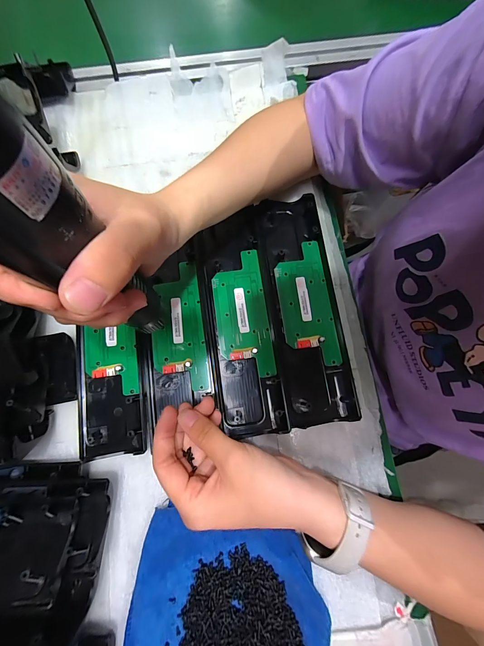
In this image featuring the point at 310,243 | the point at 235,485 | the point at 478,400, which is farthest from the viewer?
the point at 310,243

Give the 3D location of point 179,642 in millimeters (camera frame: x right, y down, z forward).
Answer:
(-53, 271, 240)

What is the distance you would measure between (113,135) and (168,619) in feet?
1.683

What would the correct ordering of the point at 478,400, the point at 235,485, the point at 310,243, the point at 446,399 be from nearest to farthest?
1. the point at 235,485
2. the point at 478,400
3. the point at 446,399
4. the point at 310,243

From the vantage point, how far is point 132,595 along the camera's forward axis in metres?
0.246

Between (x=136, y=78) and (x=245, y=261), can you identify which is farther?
(x=136, y=78)

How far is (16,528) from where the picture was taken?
0.766 ft

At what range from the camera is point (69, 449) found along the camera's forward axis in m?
0.278

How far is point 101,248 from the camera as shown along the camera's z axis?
115 millimetres

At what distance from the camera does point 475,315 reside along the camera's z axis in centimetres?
21.5

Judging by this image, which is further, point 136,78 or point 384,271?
point 136,78

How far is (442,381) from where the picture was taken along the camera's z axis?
0.244m

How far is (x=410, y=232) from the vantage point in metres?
0.247

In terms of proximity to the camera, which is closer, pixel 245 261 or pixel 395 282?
pixel 395 282

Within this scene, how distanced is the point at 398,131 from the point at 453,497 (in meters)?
1.178

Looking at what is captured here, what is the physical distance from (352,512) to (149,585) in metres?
0.190

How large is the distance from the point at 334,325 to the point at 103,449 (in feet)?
0.863

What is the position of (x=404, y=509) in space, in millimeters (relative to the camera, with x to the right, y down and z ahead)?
(140, 161, 243)

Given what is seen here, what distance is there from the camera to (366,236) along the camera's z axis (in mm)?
1084

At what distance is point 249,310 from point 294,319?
0.048 metres

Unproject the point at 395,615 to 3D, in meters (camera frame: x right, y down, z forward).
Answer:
(0.137, 0.261, 0.252)

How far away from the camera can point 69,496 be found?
23.7 cm

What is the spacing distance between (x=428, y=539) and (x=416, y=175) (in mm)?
309
